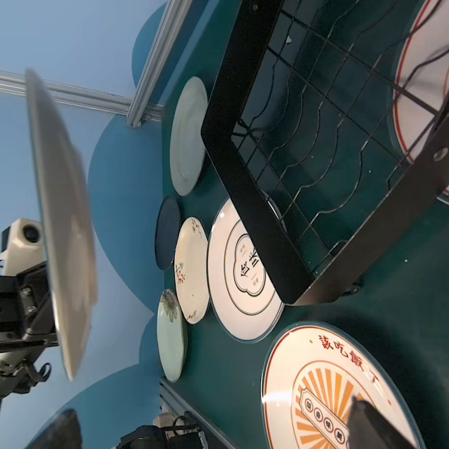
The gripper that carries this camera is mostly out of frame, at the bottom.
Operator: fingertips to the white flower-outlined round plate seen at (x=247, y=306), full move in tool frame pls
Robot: right by 6.4 cm, then down by 18.4 cm, then forward by 29.7 cm
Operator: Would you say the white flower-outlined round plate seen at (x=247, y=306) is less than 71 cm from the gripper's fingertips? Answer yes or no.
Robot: yes
